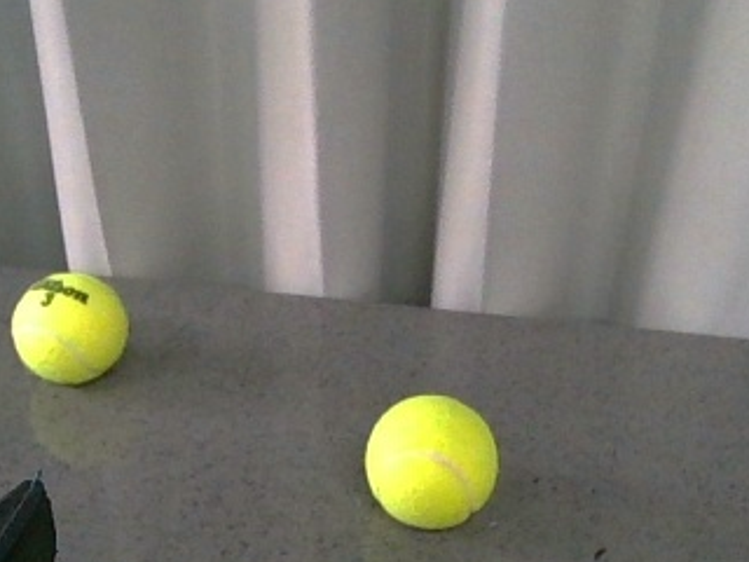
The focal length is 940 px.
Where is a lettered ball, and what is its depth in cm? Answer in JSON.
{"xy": [66, 317], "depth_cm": 55.4}
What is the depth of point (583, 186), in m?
0.635
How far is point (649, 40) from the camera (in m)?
0.582
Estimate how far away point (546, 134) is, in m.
0.605
